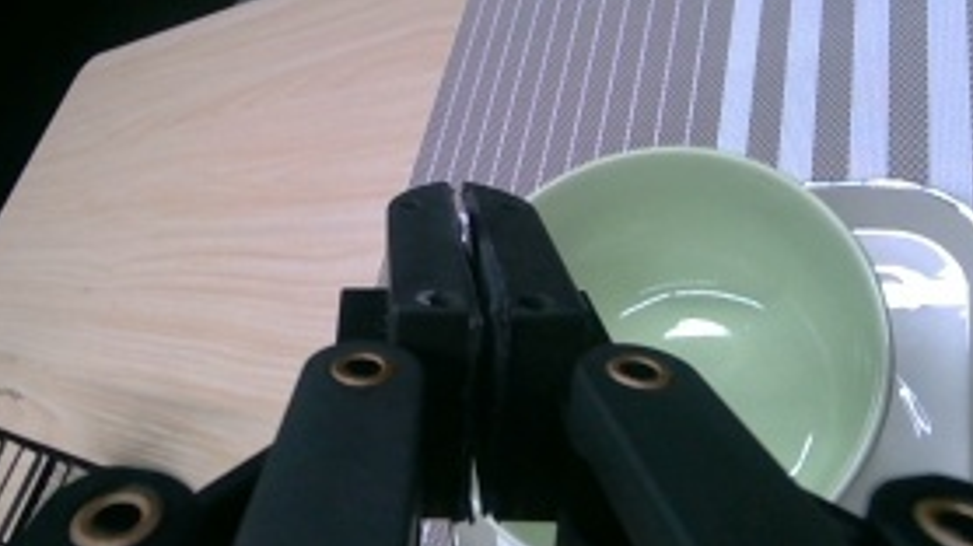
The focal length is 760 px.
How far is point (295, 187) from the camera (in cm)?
44.8
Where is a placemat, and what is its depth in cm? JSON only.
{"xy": [838, 19], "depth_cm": 29.1}
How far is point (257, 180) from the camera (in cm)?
47.6
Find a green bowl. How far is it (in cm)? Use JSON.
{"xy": [719, 267], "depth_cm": 23.8}
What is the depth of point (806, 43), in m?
0.294
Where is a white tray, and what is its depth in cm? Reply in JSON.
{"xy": [925, 236], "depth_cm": 23.0}
